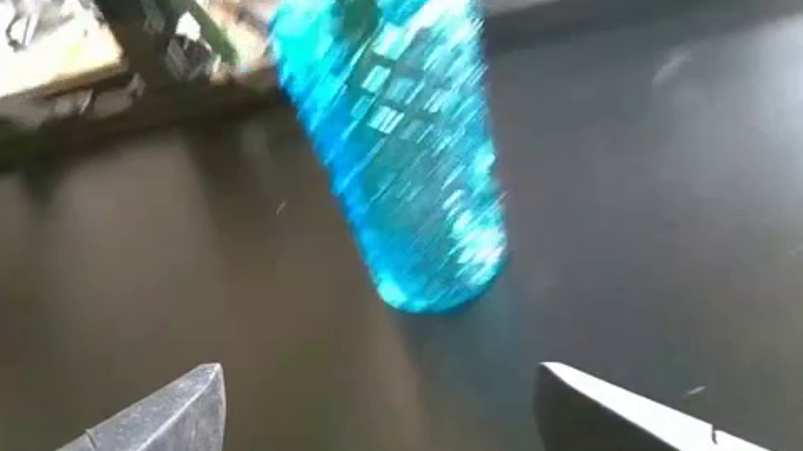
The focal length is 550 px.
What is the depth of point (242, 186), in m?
0.302
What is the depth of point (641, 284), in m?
0.195
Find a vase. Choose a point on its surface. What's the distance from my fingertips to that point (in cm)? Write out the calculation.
Where the fingertips would meet: pixel (393, 386), depth ≈ 10.9 cm
Vase: pixel (406, 145), depth ≈ 16.2 cm
Forward = object depth - fingertip depth = 16.2 - 10.9 = 5.3 cm
Right of the fingertips ≈ 0.9 cm
Down from the fingertips ≈ -6.3 cm
Total distance = √(forward² + right² + down²) = √(5.3² + 0.9² + (-6.3)²) = 8.3 cm
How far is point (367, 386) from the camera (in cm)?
20.5
